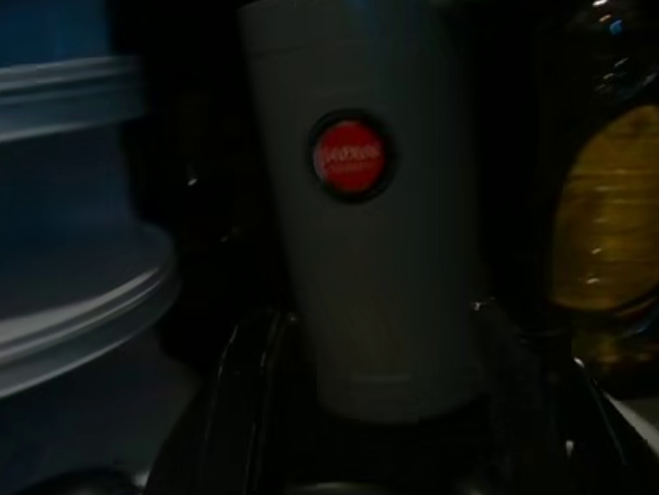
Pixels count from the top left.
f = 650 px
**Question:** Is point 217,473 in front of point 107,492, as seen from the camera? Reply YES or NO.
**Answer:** YES

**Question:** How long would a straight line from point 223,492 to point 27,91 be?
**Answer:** About 23.4 cm

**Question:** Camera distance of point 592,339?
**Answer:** About 42.4 cm

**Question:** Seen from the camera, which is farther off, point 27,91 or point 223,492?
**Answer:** Point 27,91

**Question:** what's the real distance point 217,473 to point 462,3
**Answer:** About 28.7 cm

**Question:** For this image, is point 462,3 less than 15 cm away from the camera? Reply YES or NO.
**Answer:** NO

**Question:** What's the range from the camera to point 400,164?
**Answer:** About 32.9 cm

